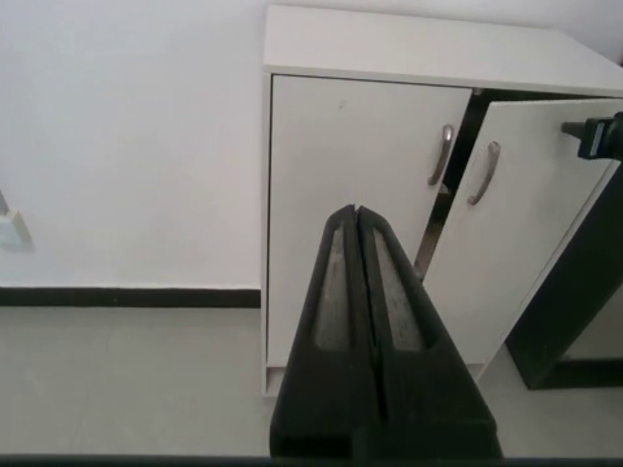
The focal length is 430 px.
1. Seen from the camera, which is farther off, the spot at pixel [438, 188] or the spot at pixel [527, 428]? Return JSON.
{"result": "spot at pixel [527, 428]"}
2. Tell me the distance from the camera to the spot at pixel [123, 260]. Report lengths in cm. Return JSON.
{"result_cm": 101.9}
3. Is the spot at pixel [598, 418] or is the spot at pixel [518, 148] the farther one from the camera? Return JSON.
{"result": "spot at pixel [598, 418]"}
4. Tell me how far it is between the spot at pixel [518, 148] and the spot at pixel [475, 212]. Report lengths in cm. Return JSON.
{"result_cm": 11.1}
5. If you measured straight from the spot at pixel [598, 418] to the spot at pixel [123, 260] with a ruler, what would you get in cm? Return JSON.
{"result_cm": 120.8}
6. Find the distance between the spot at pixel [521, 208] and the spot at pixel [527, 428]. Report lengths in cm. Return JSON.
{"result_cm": 63.1}
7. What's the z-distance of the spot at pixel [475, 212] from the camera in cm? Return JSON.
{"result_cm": 63.2}
